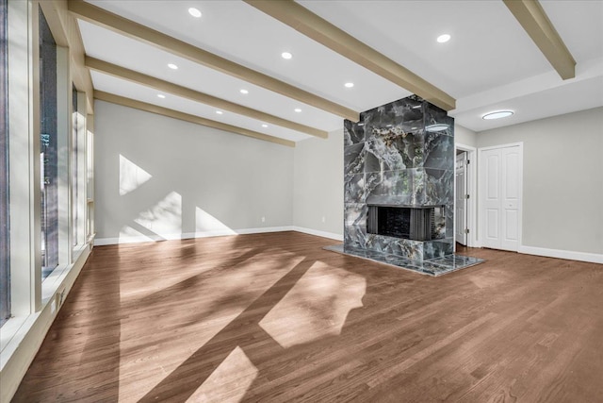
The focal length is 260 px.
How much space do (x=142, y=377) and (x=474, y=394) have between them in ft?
6.02

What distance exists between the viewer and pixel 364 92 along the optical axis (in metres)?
4.54

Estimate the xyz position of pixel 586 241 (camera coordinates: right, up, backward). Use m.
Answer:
(4.75, -0.66, -4.34)

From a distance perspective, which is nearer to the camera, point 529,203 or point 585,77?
point 585,77

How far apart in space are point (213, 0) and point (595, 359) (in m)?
4.22

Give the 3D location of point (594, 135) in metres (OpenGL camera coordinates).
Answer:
(4.81, 1.08, -4.27)

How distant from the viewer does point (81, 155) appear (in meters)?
4.12

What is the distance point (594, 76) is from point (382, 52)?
269 cm

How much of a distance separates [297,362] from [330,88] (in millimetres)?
4086

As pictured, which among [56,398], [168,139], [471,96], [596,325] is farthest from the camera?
[168,139]

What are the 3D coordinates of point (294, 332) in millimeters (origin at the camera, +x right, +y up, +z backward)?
(-55, -1014, -2018)

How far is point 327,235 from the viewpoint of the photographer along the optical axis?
6934 mm

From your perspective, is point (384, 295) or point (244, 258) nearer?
point (384, 295)

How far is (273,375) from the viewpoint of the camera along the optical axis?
152 centimetres

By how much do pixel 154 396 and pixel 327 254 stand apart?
3.74 m

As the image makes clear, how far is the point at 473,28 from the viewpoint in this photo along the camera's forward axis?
278cm

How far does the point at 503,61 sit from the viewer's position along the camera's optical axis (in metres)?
3.40

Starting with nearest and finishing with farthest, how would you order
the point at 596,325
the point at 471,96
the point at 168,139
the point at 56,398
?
the point at 56,398
the point at 596,325
the point at 471,96
the point at 168,139

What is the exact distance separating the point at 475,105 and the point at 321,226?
14.2 ft

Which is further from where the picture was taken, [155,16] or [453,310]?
[155,16]

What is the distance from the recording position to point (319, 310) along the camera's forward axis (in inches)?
95.2

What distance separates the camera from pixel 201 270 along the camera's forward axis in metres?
3.74

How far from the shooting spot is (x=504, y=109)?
4352 mm
